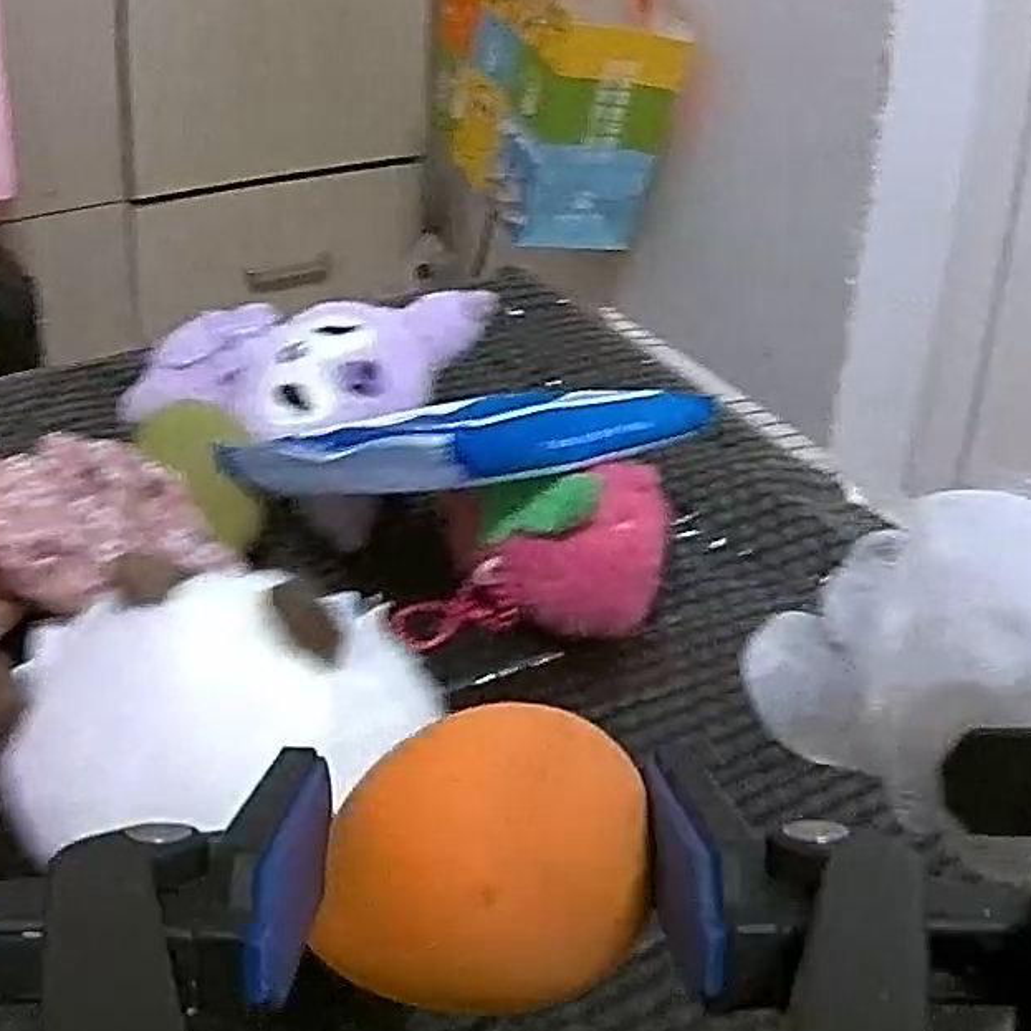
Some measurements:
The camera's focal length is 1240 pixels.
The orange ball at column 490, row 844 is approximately 37 millimetres in width.
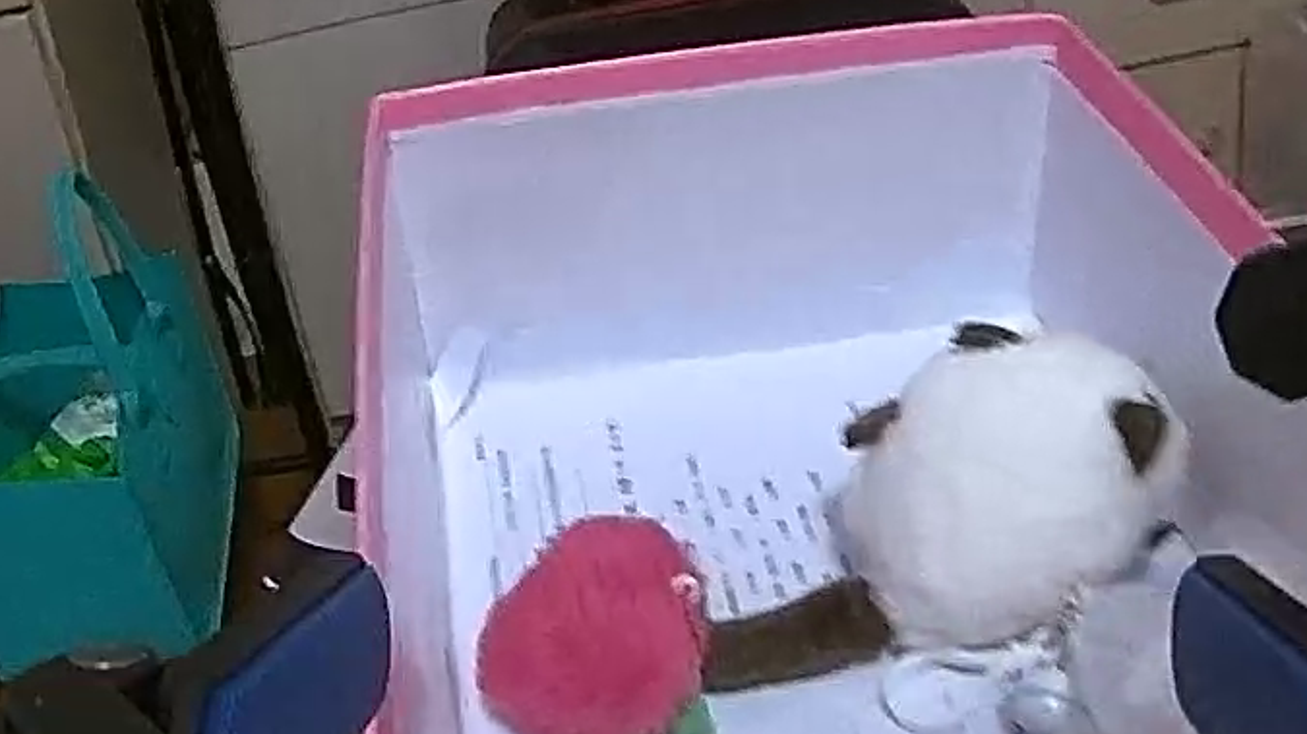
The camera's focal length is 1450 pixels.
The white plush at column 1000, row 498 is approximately 83 millimetres in width.
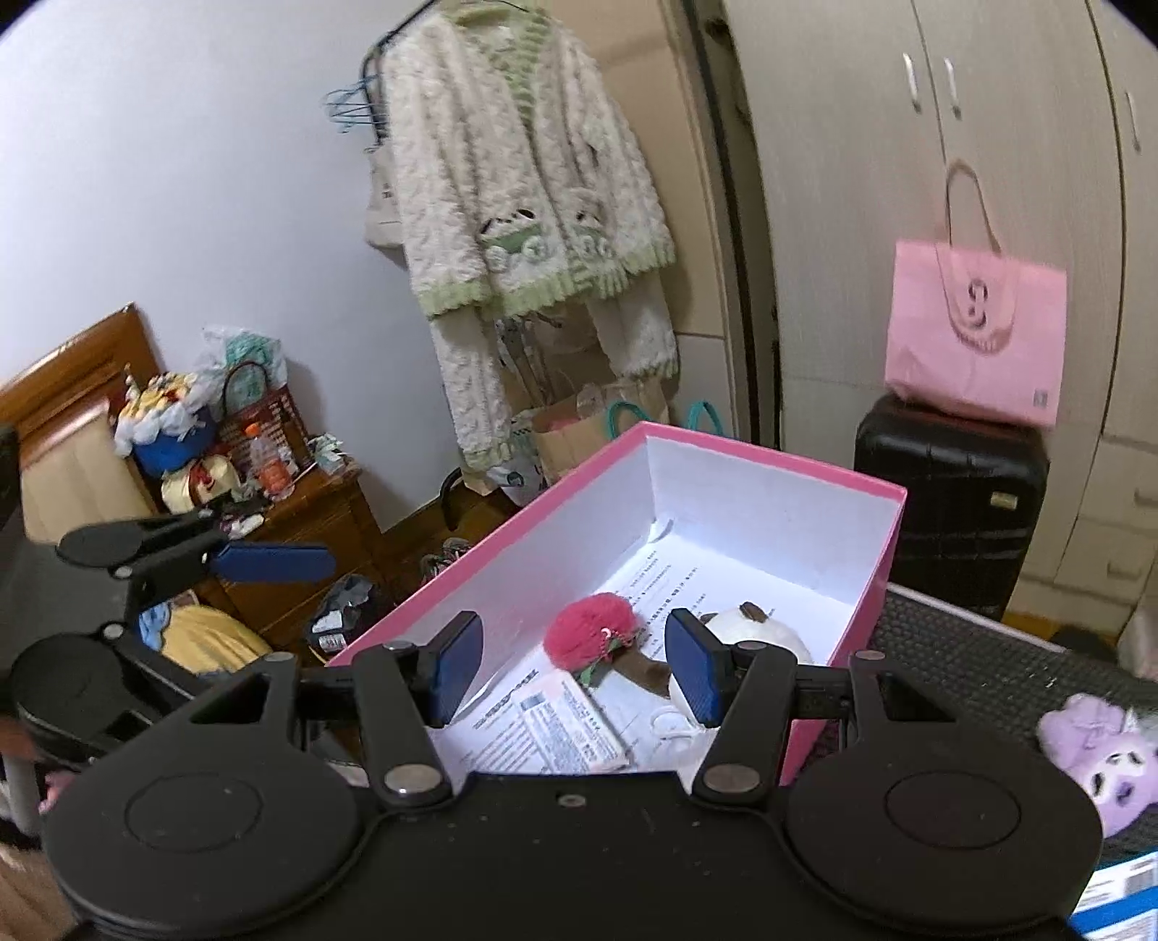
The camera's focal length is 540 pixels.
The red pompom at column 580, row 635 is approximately 40 millimetres in width.
